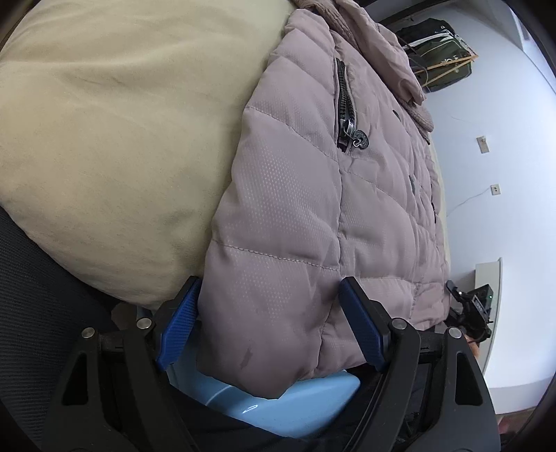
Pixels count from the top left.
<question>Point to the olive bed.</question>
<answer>I can't see the olive bed here.</answer>
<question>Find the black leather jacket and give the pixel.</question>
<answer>I'd need a view that shows the black leather jacket, and this one doesn't.</answer>
<question>Find the mauve quilted puffer jacket and give the pixel.</question>
<answer>(312, 208)</answer>
